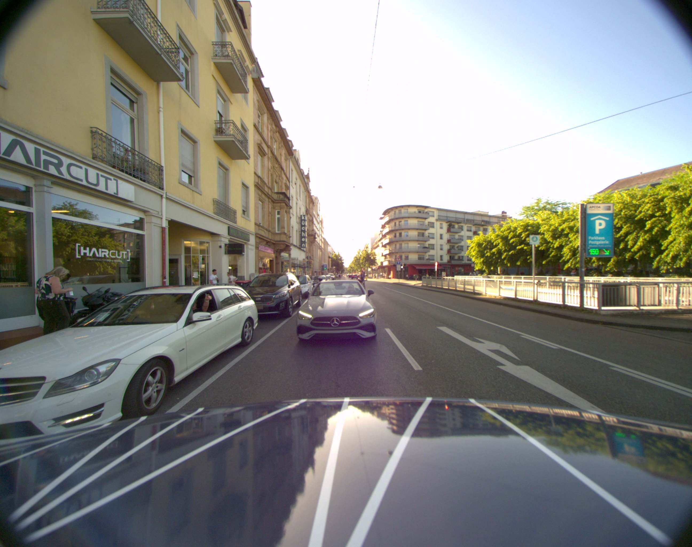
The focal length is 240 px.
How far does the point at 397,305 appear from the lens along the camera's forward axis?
12177 mm

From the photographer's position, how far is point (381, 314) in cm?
989

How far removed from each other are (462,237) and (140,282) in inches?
2822

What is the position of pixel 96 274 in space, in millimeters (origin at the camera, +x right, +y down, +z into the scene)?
(-10233, -68, 9899)

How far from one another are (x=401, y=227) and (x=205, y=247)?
5002 centimetres

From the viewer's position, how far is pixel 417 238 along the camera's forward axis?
58.7 metres

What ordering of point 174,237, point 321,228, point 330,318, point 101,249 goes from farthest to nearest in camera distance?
point 321,228 > point 174,237 > point 101,249 > point 330,318

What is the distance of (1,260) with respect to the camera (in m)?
8.22

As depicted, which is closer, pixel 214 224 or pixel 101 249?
pixel 101 249

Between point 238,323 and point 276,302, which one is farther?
point 276,302

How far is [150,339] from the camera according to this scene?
315 centimetres

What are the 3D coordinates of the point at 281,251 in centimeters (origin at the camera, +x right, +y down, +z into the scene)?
(-661, -248, 2452)

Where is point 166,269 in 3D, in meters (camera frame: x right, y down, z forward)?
(-6.78, -0.25, 9.09)

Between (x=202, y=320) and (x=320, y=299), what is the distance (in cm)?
383

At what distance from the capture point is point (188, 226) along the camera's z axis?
10396 mm

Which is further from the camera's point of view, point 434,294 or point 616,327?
point 434,294

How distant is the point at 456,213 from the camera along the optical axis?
6569 cm

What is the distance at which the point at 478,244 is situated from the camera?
1247 inches

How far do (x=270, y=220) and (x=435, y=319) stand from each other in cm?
1726

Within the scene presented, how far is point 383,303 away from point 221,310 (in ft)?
31.2

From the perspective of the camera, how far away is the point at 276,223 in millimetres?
22729

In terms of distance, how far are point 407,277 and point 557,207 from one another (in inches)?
1177

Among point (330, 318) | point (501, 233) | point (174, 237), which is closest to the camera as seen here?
point (330, 318)
